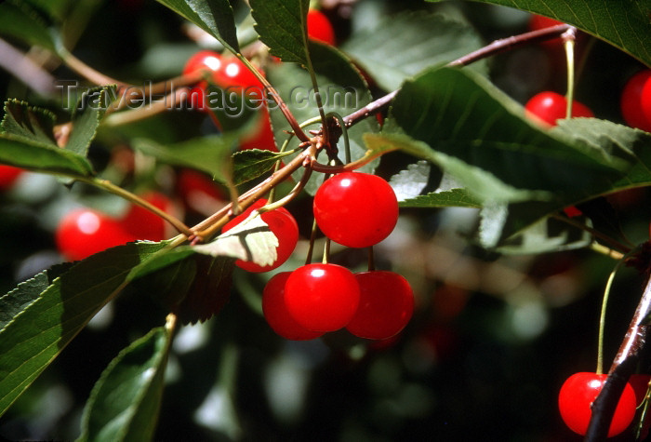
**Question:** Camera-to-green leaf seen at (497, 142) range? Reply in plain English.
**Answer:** It's 6.3 in away.

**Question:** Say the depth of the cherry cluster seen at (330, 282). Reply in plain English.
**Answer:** Somewhere near 7.8 in.

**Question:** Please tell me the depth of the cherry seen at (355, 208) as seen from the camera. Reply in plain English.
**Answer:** That's 7.3 in.

